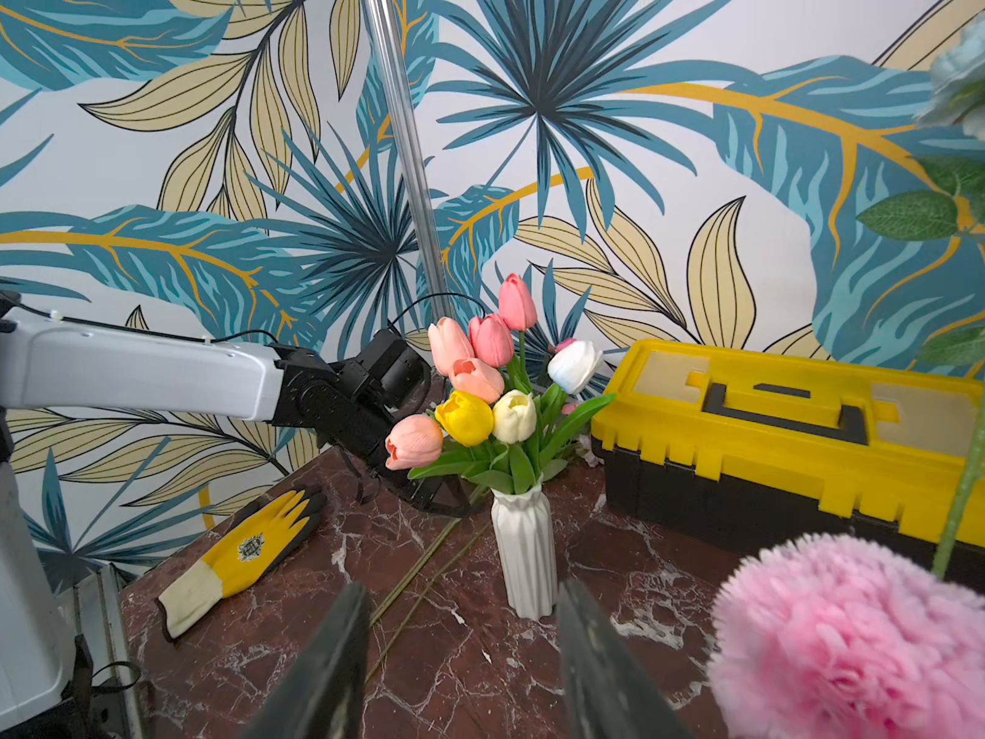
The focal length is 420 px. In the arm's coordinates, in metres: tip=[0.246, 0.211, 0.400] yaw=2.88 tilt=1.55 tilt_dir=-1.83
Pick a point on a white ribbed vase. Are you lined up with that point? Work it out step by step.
White ribbed vase: pixel (526, 550)
Where the gripper would land if lowered straight down: below the picture
Error right in the picture ~ 0.022 m
Error up in the picture ~ 0.227 m
Picture right, in the arm's axes = (cos(yaw), sin(yaw)) = (cos(2.88), sin(2.88)) = (-0.966, 0.259)
Picture up, in the arm's axes = (-sin(yaw), cos(yaw)) = (-0.259, -0.966)
Move = error right * picture right + error up * picture up = 0.022 * (-0.966, 0.259) + 0.227 * (-0.259, -0.966) = (-0.080, -0.214) m
New position = tip + move = (0.246, 0.211) + (-0.080, -0.214) = (0.166, -0.003) m
Distance to move = sqrt((-0.080)**2 + (-0.214)**2) = 0.228 m
Lined up (within 0.02 m)? 0.228 >= 0.02, so no
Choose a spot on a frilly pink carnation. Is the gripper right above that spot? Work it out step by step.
Frilly pink carnation: pixel (878, 640)
Where the gripper would land if lowered straight down: below the picture
Error right in the picture ~ 0.106 m
Error up in the picture ~ 0.006 m
Picture right, in the arm's axes = (cos(yaw), sin(yaw)) = (cos(2.88), sin(2.88)) = (-0.966, 0.259)
Picture up, in the arm's axes = (-sin(yaw), cos(yaw)) = (-0.259, -0.966)
Move = error right * picture right + error up * picture up = 0.106 * (-0.966, 0.259) + 0.006 * (-0.259, -0.966) = (-0.104, 0.022) m
New position = tip + move = (0.246, 0.211) + (-0.104, 0.022) = (0.142, 0.233) m
Distance to move = sqrt((-0.104)**2 + 0.022**2) = 0.106 m
Lined up (within 0.02 m)? 0.106 >= 0.02, so no
